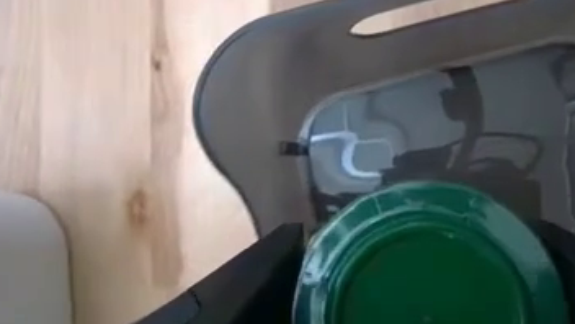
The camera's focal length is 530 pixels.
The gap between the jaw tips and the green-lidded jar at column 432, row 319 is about 2.9 cm.
